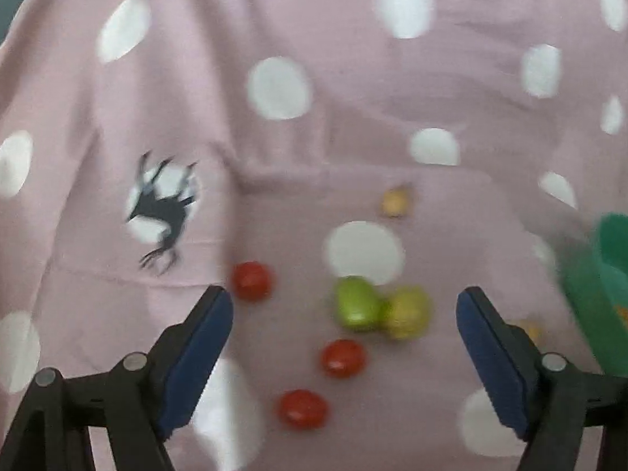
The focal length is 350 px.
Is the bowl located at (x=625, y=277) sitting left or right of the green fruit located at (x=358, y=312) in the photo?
right
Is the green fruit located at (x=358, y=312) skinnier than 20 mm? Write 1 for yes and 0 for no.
0
